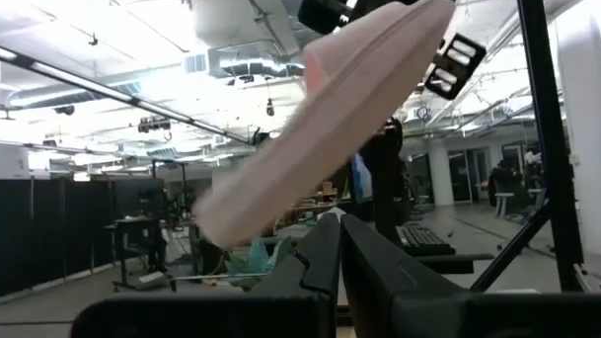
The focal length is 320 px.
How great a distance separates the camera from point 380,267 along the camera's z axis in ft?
0.218

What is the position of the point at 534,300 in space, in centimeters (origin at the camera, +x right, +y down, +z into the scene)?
(2.6, 1.5, 3.5)

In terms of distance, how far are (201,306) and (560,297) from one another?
0.130ft

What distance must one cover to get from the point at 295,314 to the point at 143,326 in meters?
0.017

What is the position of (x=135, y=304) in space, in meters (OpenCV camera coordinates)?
(-0.019, 0.015, 0.036)

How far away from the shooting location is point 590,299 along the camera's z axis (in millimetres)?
34

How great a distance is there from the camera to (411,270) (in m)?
0.064

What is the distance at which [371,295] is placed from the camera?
0.067 metres

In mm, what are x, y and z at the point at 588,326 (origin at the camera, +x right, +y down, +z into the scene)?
(32, 17, 34)

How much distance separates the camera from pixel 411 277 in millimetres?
60

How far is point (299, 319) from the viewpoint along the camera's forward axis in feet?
0.115

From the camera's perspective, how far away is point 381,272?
0.211 feet

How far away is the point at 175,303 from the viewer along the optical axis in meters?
0.036

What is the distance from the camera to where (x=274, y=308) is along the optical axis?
0.035 meters
